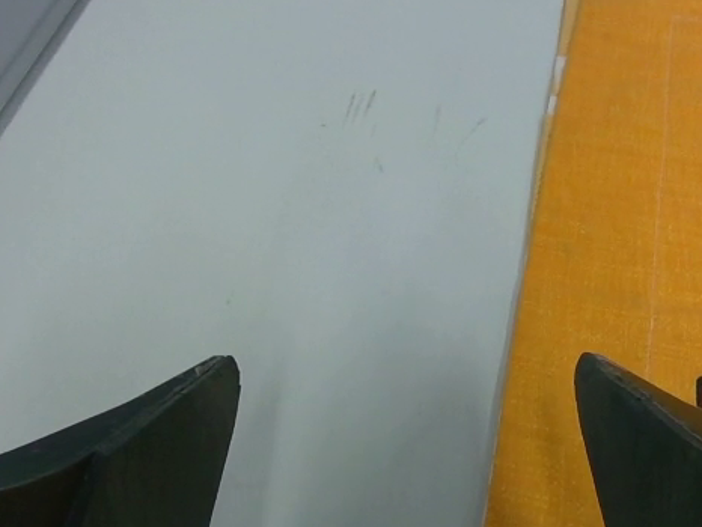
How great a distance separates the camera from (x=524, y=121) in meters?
0.26

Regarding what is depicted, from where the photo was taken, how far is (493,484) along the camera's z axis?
18.0 cm

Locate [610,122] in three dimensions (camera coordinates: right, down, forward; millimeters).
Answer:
(114, -62, 253)

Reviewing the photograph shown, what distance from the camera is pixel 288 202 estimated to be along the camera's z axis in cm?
25.0

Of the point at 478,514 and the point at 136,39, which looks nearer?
the point at 478,514

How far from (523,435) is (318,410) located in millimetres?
69

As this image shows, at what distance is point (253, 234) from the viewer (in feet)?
0.80

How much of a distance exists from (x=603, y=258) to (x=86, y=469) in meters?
0.19

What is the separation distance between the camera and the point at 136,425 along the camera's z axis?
0.10 m

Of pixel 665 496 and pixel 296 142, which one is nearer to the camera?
pixel 665 496

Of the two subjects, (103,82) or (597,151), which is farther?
(103,82)

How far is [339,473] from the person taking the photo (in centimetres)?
18.8

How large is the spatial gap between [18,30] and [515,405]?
0.35 m

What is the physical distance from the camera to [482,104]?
268 mm

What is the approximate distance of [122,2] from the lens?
1.100 ft

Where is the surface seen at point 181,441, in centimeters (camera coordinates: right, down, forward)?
(-3.3, 3.5, 11.6)

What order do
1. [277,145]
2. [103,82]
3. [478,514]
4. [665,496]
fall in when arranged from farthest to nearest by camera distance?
1. [103,82]
2. [277,145]
3. [478,514]
4. [665,496]

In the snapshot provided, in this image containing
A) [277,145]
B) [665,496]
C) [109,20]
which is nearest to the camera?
[665,496]

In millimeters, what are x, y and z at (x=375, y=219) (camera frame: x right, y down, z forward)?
(10, -18, 240)

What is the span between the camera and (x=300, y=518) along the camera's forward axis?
0.18 m

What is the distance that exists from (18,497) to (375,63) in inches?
10.12

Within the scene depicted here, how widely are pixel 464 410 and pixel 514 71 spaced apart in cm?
16.8

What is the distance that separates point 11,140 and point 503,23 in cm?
24.2
